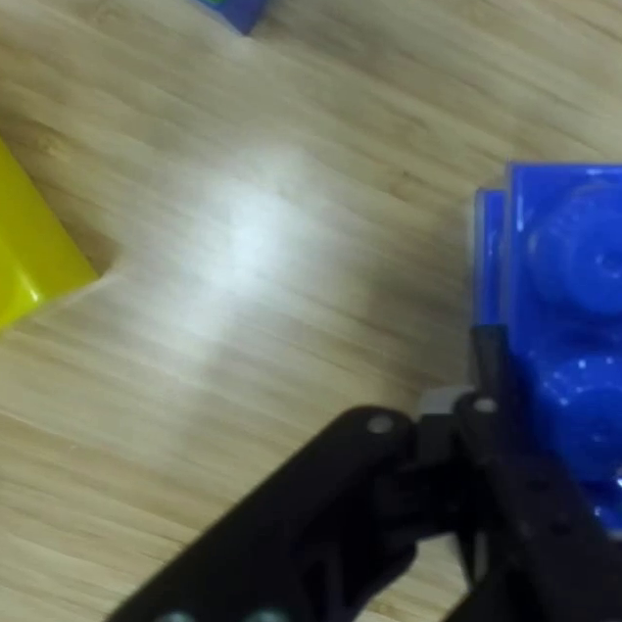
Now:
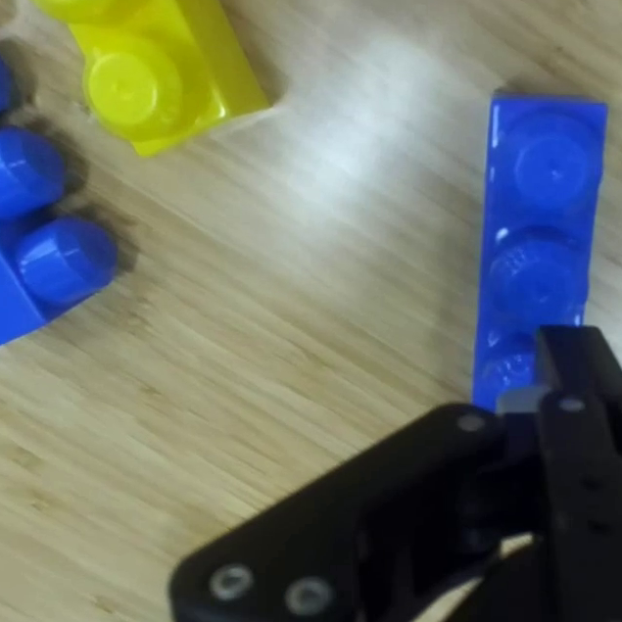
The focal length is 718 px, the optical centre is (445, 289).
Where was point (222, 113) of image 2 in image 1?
[35, 298]
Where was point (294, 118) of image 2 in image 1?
[130, 284]
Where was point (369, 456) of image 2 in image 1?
on the gripper
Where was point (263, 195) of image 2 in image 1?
[103, 375]
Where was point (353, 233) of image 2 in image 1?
[214, 400]
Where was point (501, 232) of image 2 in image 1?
moved
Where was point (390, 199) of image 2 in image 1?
[251, 355]
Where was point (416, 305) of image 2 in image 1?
hidden
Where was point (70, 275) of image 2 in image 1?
out of view
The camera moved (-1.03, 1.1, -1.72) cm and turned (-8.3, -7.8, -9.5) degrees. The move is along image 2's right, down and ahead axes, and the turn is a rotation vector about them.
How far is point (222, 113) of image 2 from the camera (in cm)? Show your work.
Same point in image 1: (35, 298)
Lens distortion: small
Corrected for the turn = (35, 298) rotated by (8.3, 7.8, 9.5) degrees = (163, 140)
Shift in x = 163 − 222 = -59 px
Pixels from centre = 163 − 445 = -282 px
Depth = (focal length × move right − pixels from centre × move ahead) / shift = (718 × (-1.03) − (-282) × (-1.72)) / (-59) = (-739.54 − 485.04) / (-59) = -1224.58 / (-59) = 20.8 cm
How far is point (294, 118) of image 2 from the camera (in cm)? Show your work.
Same point in image 1: (130, 284)
Lens distortion: small
Corrected for the turn = (130, 284) rotated by (8.3, 7.8, 9.5) degrees = (250, 140)
Shift in x = 250 − 294 = -44 px
Pixels from centre = 250 − 445 = -195 px
Depth = (focal length × move right − pixels from centre × move ahead) / shift = (718 × (-1.03) − (-195) × (-1.72)) / (-44) = (-739.54 − 335.4) / (-44) = -1074.94 / (-44) = 24.4 cm
